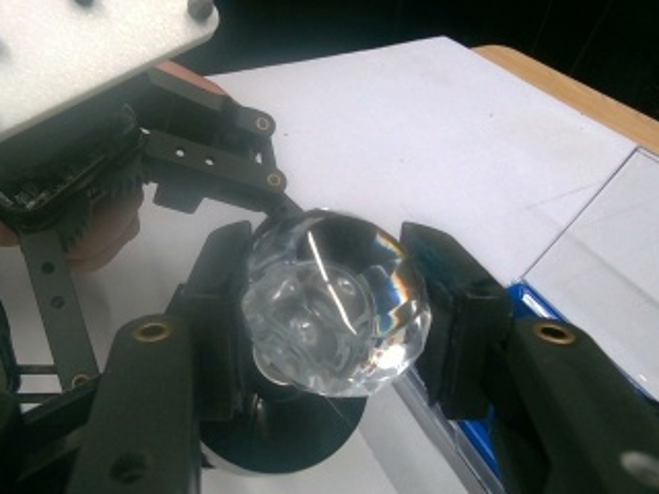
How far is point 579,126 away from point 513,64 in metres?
0.167

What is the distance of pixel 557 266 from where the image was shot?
0.283 meters

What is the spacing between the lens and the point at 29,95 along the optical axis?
9.2 cm

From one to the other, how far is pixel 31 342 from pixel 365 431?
166 millimetres

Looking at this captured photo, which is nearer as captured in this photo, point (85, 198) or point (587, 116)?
point (85, 198)

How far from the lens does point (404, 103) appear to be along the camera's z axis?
0.416 metres

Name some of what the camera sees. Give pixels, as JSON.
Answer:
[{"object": "faceted clear knob", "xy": [328, 301]}]

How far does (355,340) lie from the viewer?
78 mm

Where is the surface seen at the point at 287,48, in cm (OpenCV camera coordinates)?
(-11.0, -50.8, 113.5)

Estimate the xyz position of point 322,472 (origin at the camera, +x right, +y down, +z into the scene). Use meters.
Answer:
(-0.003, 0.092, 0.182)

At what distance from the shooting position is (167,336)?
66 millimetres

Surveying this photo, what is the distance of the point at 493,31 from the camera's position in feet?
4.436

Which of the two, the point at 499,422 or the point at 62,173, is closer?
the point at 499,422

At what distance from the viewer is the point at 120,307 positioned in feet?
0.751

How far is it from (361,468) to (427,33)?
1.453 m

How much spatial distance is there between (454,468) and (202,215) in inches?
7.87

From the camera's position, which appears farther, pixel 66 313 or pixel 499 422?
pixel 66 313

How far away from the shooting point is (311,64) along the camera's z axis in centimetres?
46.2
